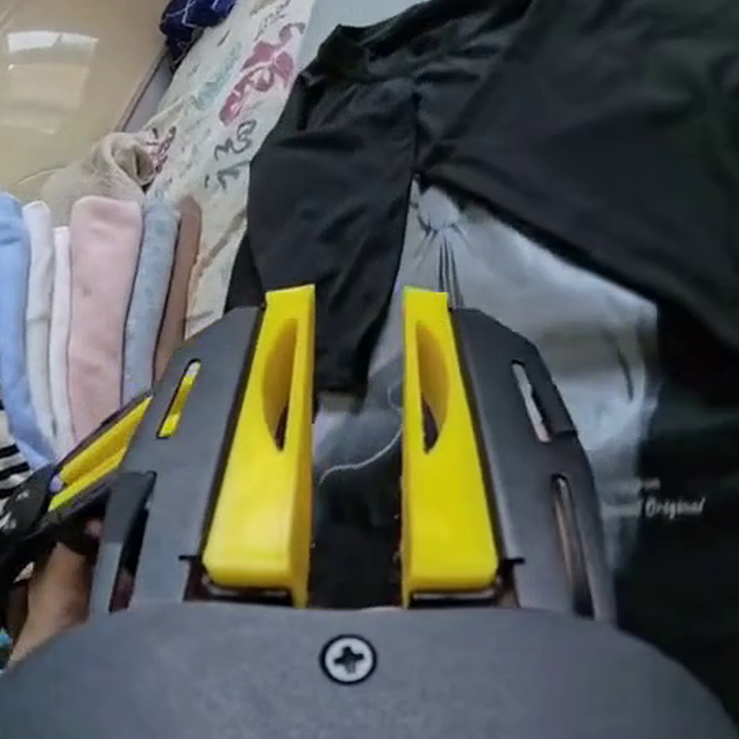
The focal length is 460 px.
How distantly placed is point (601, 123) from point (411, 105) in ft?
0.41

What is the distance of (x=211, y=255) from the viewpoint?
1.454 feet

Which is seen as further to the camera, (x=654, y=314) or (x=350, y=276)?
(x=350, y=276)

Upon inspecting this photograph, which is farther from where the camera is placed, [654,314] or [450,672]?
[654,314]

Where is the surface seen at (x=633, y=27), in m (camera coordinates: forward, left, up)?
(0.156, -0.126, 0.153)

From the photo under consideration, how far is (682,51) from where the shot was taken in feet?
0.45

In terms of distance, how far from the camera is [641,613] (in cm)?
11.4

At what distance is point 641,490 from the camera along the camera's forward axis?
0.12 m

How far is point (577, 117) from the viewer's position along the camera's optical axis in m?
0.17

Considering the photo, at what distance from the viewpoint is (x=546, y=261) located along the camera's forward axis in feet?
0.55

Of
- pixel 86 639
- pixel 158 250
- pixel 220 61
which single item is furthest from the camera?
pixel 220 61

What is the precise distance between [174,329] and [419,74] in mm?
329

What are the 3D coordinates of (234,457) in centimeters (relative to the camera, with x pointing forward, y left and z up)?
(7.6, 2.3, -1.5)

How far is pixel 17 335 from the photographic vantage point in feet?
1.01

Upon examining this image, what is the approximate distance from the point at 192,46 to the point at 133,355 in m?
0.93

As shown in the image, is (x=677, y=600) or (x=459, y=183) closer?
(x=677, y=600)

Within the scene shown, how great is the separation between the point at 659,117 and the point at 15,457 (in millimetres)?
420

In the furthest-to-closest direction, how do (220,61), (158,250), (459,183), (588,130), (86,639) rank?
(220,61)
(158,250)
(459,183)
(588,130)
(86,639)

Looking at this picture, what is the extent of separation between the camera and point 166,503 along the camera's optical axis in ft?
0.23

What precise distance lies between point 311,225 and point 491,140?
0.418ft

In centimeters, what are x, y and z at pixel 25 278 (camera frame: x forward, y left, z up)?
(32.9, 29.9, 7.0)

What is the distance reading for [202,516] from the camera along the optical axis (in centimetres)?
6.7

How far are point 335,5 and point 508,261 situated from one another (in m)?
0.41
